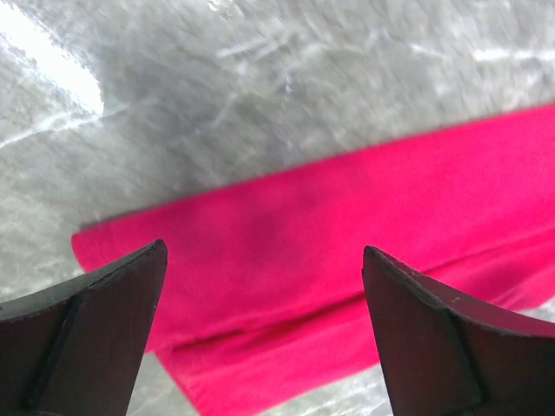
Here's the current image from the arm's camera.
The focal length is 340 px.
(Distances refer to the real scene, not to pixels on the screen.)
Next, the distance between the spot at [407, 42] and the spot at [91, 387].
The direct distance between the spot at [407, 42] and the spot at [91, 387] works out to 20.7 cm.
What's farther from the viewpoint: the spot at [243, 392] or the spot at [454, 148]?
Of the pair the spot at [243, 392] and the spot at [454, 148], the one farther out is the spot at [243, 392].
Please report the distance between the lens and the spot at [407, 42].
By my estimate, the spot at [407, 42] is 18.5 cm from the camera.
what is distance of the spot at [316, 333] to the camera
The spot at [316, 333] has a depth from the camera of 25.6 cm.
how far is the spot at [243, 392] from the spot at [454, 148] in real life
In the real scene, the spot at [454, 148] and the spot at [243, 392] are separated by 24.6 cm, point to point.
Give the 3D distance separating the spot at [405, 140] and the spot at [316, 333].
Measured in 3D, the distance from the spot at [405, 140] to the spot at [316, 333] is 15.2 cm.
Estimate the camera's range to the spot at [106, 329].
The range from the camera to the spot at [106, 329] is 9.9 cm.
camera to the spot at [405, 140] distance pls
Seen from the camera, the spot at [405, 140] lies at a depth of 21.4 cm.
